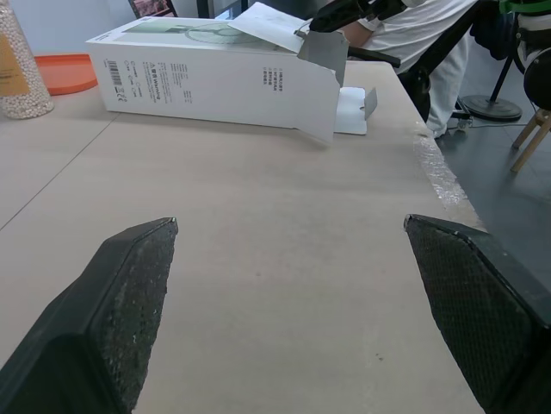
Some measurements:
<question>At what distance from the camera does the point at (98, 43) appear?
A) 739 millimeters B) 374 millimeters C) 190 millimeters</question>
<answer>B)</answer>
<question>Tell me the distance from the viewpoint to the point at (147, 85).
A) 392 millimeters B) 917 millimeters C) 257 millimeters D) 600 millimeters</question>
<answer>A)</answer>
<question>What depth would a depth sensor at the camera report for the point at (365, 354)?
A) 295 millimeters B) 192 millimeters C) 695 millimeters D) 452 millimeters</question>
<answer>B)</answer>
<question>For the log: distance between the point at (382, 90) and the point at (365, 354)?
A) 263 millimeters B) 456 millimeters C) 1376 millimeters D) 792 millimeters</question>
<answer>B)</answer>
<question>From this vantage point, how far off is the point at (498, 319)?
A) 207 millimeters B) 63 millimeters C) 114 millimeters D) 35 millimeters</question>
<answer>B)</answer>
